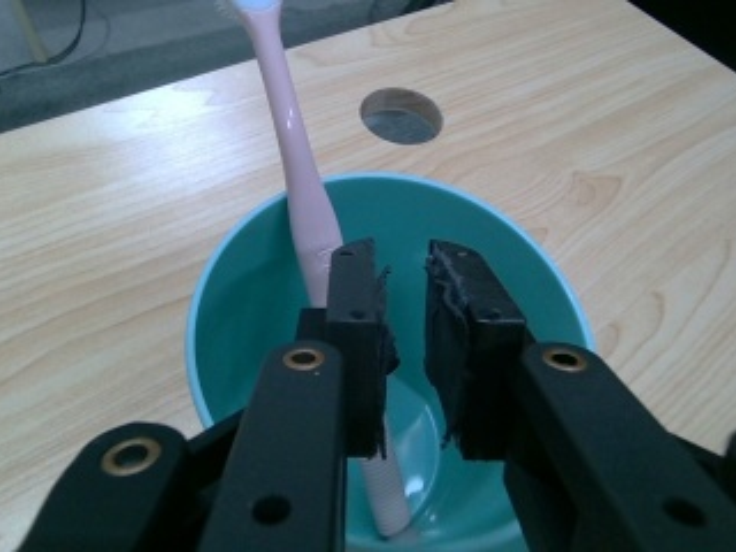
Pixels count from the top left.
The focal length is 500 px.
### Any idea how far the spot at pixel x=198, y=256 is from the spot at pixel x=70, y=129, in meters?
Approx. 0.11 metres

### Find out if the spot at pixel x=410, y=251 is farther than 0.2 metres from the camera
No

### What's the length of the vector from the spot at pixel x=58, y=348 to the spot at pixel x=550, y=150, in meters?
Approx. 0.28 metres

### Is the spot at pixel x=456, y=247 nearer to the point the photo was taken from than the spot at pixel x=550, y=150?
Yes

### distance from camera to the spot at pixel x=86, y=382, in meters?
Approx. 0.19 metres

